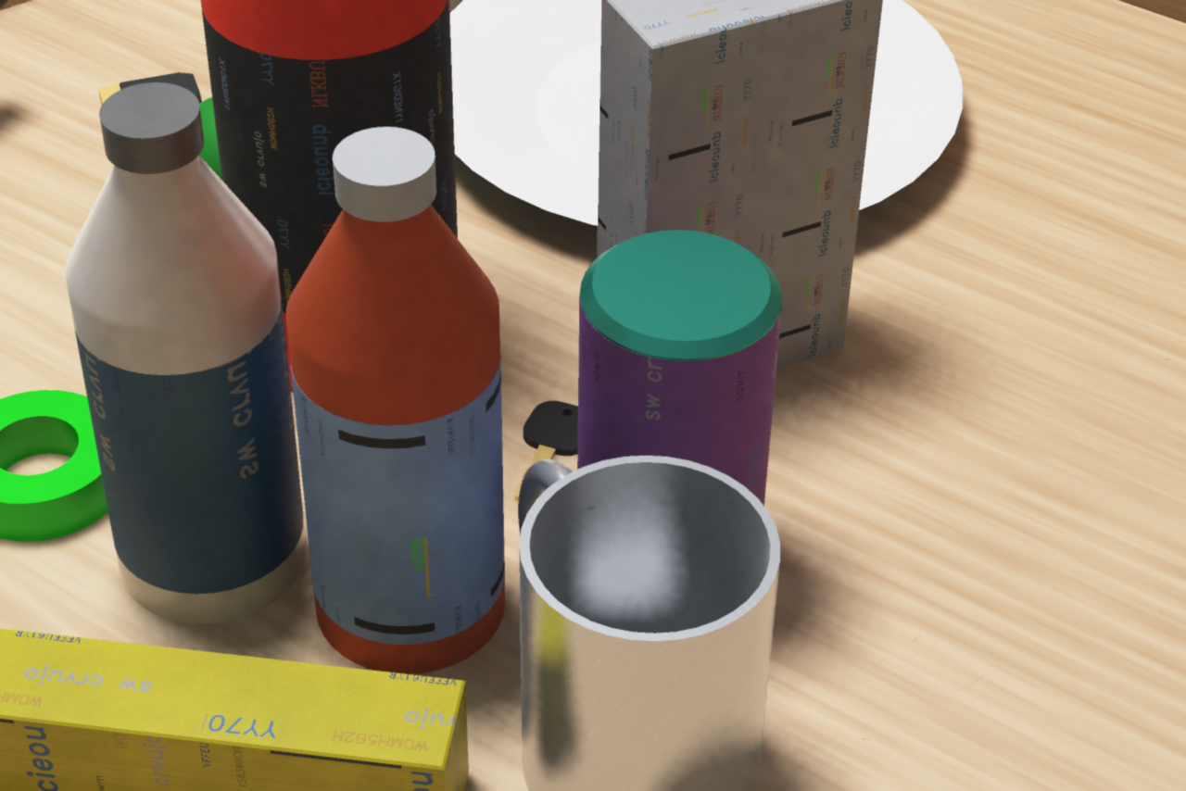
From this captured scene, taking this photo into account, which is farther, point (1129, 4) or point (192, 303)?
point (1129, 4)

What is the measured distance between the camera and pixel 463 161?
3.082 feet

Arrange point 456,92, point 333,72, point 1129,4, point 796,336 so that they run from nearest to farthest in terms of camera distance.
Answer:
point 333,72
point 796,336
point 456,92
point 1129,4

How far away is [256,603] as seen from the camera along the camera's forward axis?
77.0 cm

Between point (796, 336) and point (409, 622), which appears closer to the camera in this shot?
point (409, 622)

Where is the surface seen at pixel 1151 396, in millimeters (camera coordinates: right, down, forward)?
(218, 1, 864)

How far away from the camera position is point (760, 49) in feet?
2.51

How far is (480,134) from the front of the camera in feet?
3.17

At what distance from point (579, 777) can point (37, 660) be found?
17.4cm

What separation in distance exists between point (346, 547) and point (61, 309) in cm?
24.0

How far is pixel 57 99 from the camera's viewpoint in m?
1.01

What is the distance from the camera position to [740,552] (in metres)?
0.69

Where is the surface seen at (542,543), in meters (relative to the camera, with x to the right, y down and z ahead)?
(-0.016, 0.045, 0.681)

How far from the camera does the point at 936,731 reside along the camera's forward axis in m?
0.73

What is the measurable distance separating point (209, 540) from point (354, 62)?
17.0 cm

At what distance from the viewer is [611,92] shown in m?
0.79

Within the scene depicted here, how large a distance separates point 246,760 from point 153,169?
18.1cm

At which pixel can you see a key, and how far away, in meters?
(551, 432), 0.840 meters
